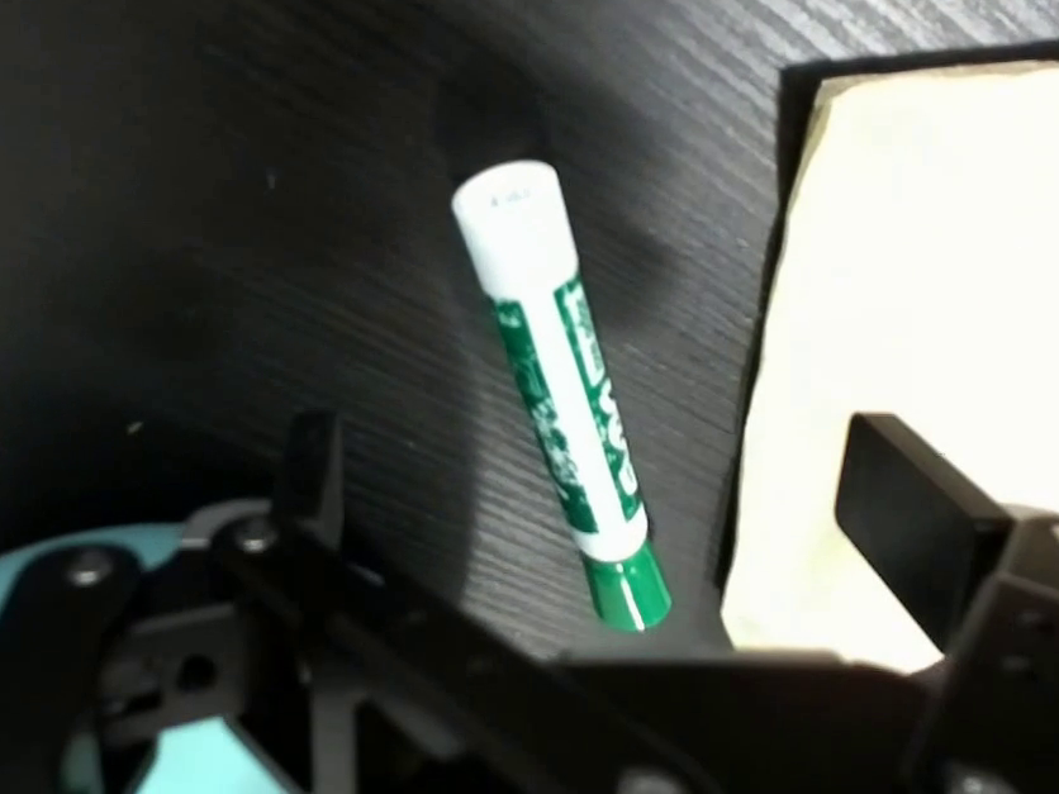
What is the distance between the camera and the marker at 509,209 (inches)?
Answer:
5.9
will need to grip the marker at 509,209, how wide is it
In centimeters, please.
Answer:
1.6
